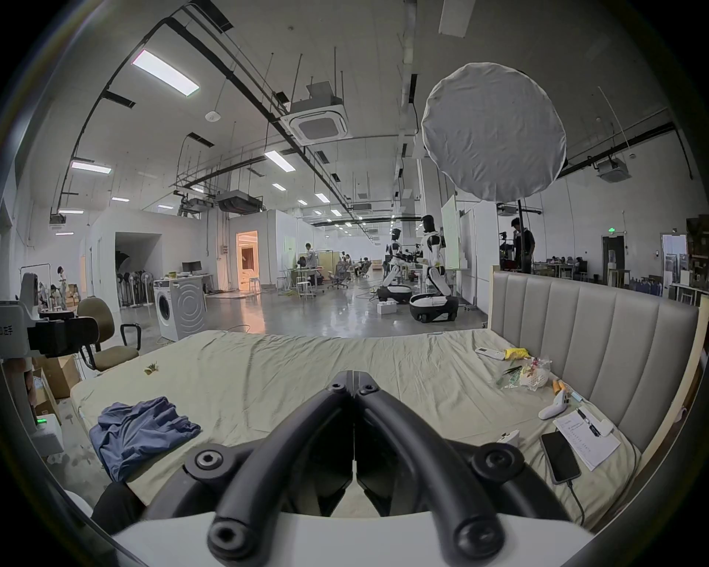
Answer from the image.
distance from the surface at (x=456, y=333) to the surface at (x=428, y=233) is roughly seven feet
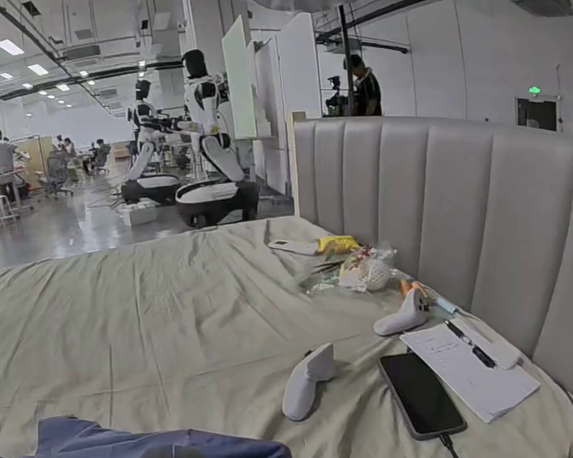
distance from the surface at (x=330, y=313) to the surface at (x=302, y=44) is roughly nine feet
